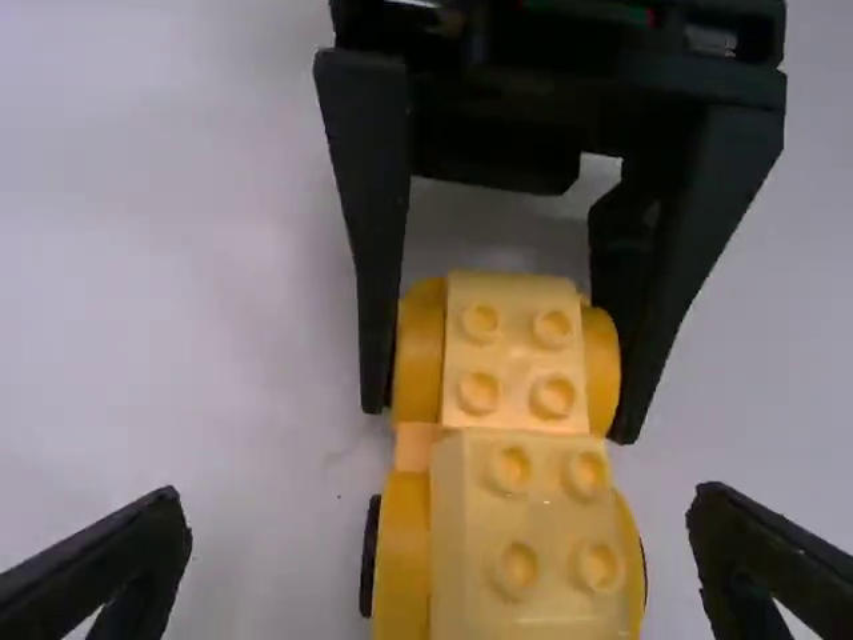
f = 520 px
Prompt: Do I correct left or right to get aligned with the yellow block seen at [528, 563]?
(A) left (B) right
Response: (B) right

